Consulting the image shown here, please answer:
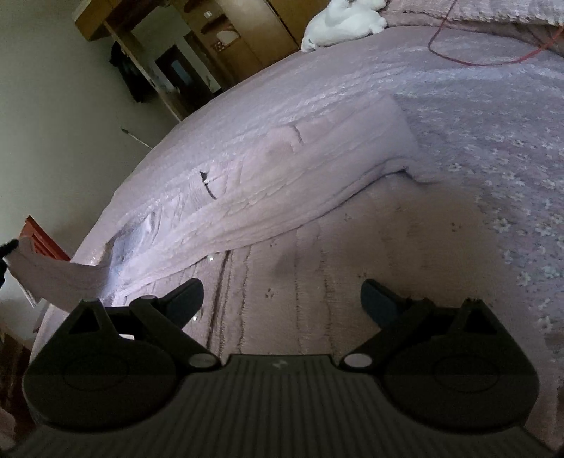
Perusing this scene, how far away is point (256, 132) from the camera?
0.471 meters

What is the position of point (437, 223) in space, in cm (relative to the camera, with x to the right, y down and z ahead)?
(10.4, 0.2, 15.4)

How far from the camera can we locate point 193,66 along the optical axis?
3072 millimetres

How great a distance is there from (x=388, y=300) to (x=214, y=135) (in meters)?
0.648

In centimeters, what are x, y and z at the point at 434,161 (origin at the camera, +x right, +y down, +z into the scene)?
(12.9, -5.0, 19.2)

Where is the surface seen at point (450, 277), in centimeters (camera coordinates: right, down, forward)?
(9.6, 3.2, 12.6)

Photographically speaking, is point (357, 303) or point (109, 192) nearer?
point (357, 303)

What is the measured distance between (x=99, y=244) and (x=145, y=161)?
2.072 feet

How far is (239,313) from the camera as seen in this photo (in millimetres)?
194

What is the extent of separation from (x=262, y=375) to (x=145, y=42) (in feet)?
14.156

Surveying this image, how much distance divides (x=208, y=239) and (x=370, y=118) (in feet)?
0.778

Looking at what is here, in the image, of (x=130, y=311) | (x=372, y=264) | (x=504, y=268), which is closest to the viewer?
(x=130, y=311)

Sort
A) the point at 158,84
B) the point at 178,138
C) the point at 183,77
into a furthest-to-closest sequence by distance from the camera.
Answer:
1. the point at 183,77
2. the point at 158,84
3. the point at 178,138

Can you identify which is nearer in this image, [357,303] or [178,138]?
[357,303]

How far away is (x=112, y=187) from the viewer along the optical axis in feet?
6.656

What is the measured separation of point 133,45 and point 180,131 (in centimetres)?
264.9

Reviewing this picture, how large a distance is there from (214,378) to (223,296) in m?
0.173

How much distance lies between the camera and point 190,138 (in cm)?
81.0

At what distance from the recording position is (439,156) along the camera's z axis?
192mm

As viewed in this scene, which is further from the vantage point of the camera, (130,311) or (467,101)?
(467,101)

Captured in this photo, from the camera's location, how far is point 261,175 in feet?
1.078

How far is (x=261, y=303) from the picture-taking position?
0.623 ft

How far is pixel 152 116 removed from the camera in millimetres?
2793
